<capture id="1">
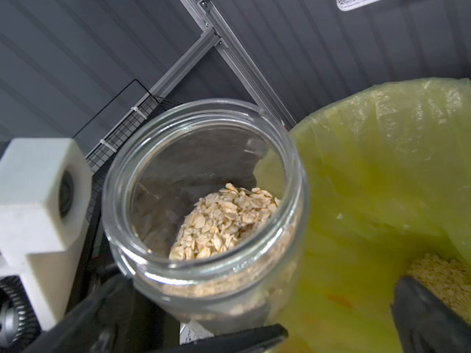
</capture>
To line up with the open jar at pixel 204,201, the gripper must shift left.
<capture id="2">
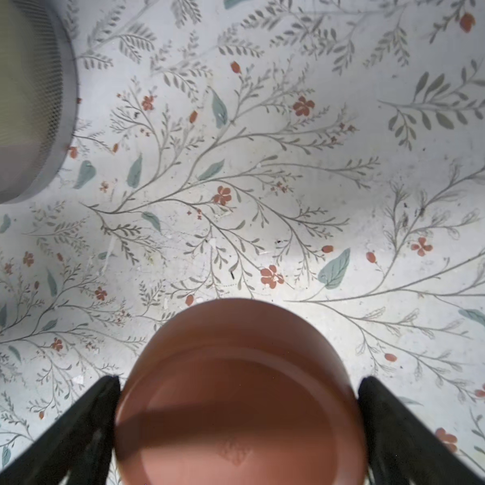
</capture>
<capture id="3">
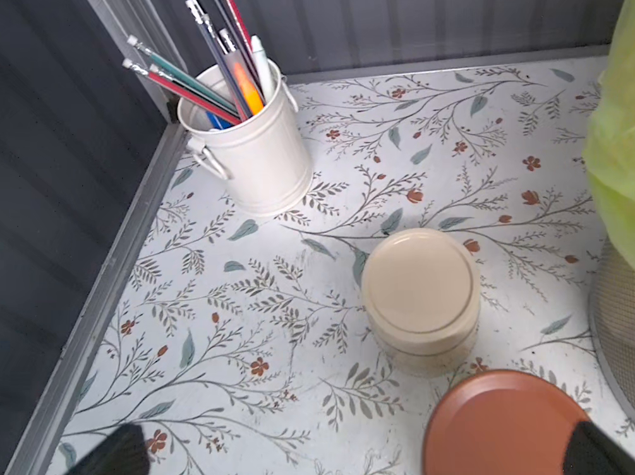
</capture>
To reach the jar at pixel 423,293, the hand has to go right.
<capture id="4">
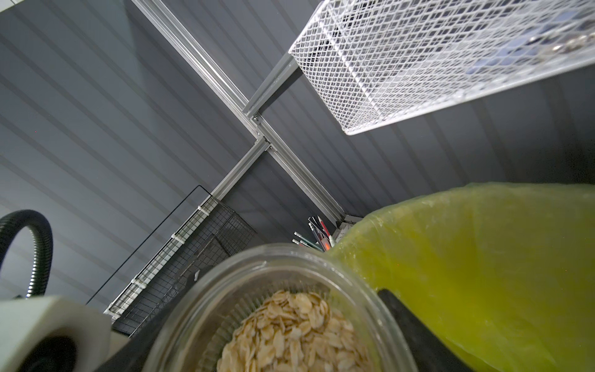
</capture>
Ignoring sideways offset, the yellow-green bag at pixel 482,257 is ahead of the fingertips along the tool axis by 6 cm.
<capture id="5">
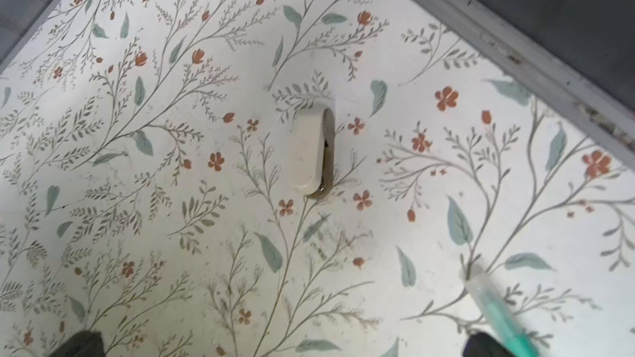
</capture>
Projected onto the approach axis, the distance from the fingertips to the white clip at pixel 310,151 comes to 17 cm.
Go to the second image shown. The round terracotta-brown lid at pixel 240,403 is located 2 cm from the end effector's fingertips.
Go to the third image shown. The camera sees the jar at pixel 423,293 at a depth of 28 cm.
